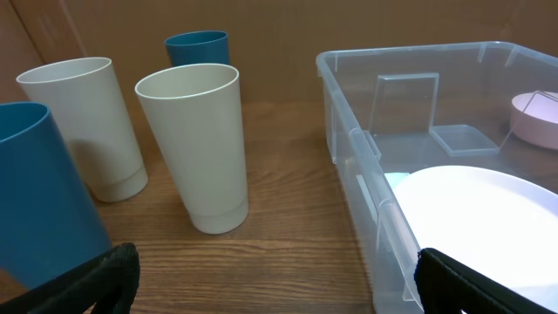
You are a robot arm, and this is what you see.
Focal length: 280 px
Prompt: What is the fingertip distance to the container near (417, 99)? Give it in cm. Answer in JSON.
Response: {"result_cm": 41.4}

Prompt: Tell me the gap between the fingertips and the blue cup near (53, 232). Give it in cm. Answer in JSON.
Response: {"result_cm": 21.6}

